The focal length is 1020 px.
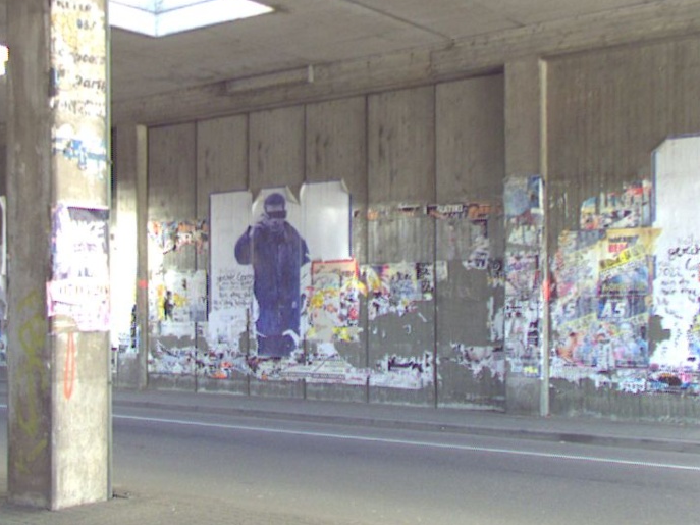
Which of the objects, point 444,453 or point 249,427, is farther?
point 249,427

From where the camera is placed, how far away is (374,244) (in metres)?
14.9

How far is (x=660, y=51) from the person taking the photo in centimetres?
1290

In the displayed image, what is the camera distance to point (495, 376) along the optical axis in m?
13.9

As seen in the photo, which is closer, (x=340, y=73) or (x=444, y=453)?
(x=444, y=453)

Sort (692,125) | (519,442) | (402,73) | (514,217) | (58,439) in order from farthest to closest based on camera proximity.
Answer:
(402,73) > (514,217) > (692,125) > (519,442) > (58,439)

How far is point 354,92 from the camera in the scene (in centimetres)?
1490

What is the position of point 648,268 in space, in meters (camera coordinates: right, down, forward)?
(3.52, 0.08, 12.90)

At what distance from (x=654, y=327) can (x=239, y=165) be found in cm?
677

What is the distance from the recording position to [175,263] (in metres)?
16.9

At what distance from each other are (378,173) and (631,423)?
4797 mm

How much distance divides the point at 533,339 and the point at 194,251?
6034 millimetres

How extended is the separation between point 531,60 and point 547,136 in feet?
3.13

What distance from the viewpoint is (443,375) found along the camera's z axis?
1431cm

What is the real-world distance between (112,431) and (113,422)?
6 centimetres

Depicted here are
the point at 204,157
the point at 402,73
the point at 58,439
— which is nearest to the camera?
the point at 58,439

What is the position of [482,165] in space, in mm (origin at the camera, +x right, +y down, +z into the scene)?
(1715, -1247, 14068)

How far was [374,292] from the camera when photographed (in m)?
14.9

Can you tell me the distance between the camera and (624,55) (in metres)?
13.1

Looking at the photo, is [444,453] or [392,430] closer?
[444,453]

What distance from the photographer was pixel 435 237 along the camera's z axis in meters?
14.4

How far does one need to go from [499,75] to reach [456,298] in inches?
115

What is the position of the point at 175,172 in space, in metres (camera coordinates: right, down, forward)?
(-2.95, -1.47, 16.97)
